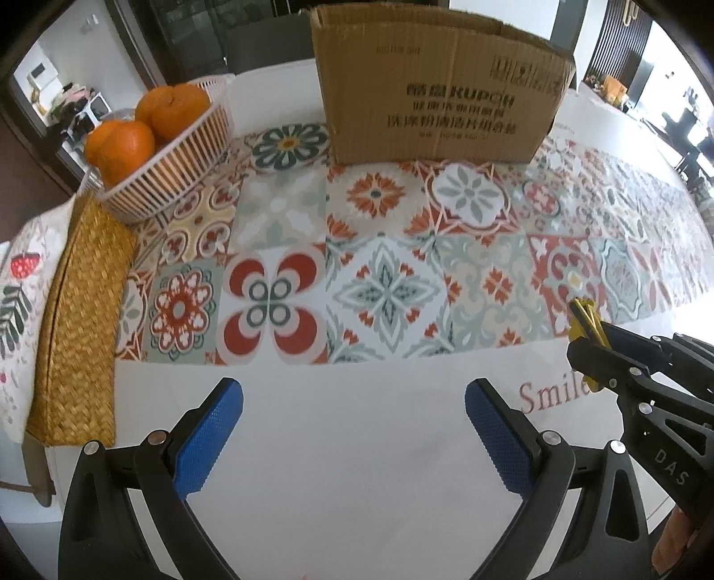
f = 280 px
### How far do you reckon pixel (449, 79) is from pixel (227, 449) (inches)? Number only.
13.4

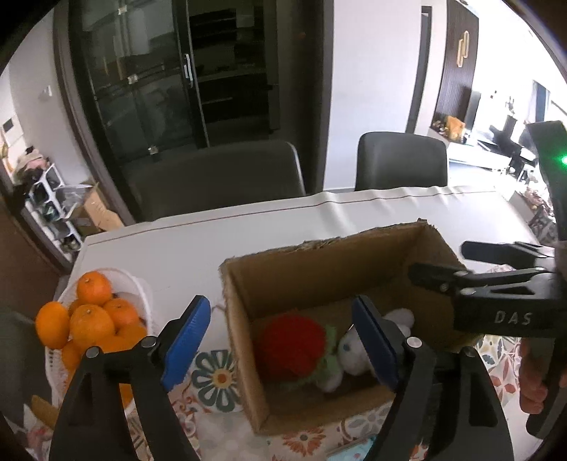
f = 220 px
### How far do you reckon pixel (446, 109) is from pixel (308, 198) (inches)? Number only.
110.7

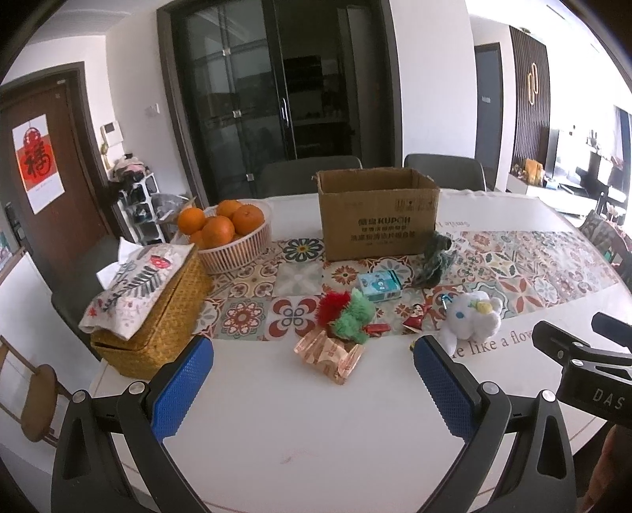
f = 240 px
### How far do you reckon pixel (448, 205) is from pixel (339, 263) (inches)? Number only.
18.0

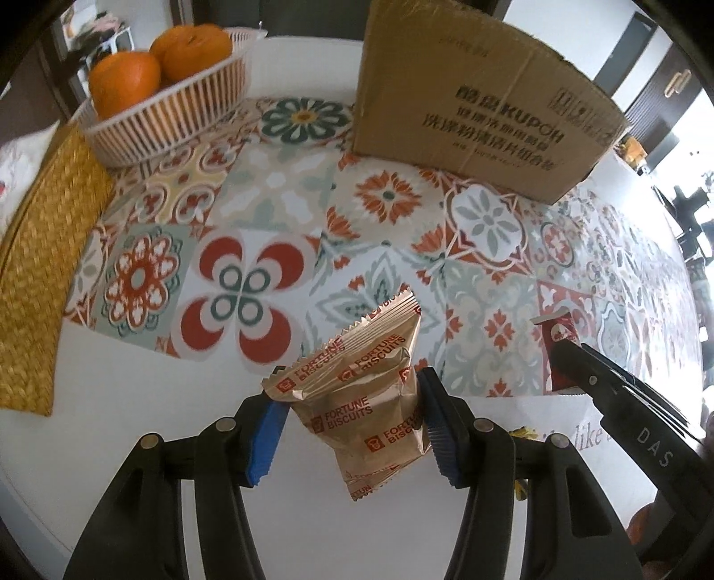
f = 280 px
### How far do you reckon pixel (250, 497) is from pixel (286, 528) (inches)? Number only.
1.2

